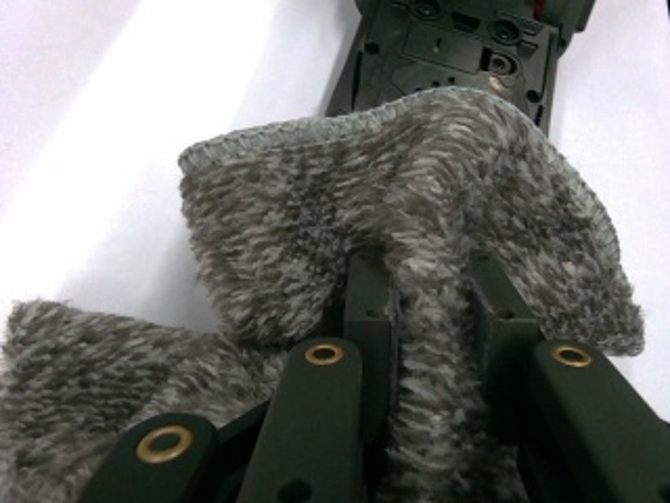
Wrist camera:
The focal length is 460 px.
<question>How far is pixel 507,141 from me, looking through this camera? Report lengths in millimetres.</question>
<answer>Roughly 90 mm.</answer>
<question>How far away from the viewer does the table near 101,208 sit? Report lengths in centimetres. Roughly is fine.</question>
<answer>It's about 15 cm away.</answer>
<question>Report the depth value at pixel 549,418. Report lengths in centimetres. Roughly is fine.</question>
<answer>I'd say 6 cm.</answer>
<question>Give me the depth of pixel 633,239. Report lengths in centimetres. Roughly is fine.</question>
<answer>About 16 cm.</answer>
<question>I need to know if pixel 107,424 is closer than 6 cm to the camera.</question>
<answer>no</answer>
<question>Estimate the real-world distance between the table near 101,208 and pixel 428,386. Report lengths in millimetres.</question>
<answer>They're about 123 mm apart.</answer>
